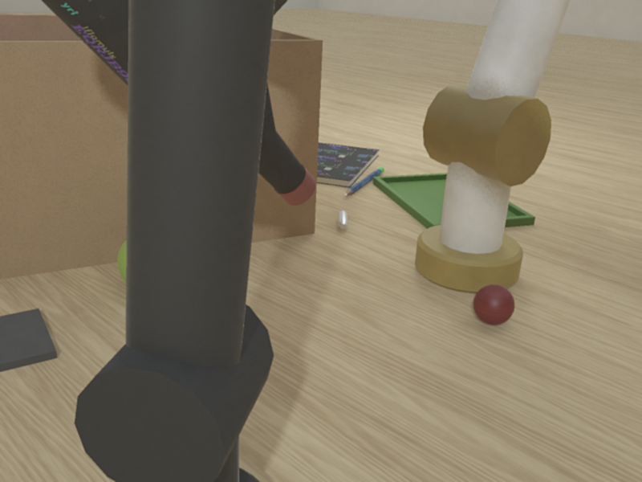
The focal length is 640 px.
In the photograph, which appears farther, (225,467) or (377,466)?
(377,466)

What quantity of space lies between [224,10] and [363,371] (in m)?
0.353

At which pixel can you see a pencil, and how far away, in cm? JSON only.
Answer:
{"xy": [364, 181], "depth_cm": 93.7}

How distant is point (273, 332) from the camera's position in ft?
1.816

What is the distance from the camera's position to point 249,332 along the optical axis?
11.87 inches

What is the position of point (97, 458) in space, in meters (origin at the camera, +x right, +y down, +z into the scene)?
(-0.095, 0.092, 0.273)

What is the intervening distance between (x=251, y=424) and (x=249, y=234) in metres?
0.226

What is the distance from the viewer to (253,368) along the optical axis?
293 mm

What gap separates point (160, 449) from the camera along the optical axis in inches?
10.36

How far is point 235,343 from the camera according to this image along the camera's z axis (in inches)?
10.76

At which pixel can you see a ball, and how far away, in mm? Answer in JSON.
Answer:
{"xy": [493, 304], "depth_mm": 562}

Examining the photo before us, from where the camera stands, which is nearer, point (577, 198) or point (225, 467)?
point (225, 467)

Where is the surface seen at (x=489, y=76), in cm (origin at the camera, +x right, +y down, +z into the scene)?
(15.5, -15.1, 59.4)

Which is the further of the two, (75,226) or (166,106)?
(75,226)

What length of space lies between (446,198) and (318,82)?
7.39 inches

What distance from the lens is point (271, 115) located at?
44.9 centimetres

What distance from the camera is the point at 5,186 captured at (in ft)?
1.949

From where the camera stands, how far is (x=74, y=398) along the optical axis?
0.459 metres

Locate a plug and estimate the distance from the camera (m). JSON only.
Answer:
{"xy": [343, 219], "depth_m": 0.779}

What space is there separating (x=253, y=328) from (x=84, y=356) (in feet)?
0.853
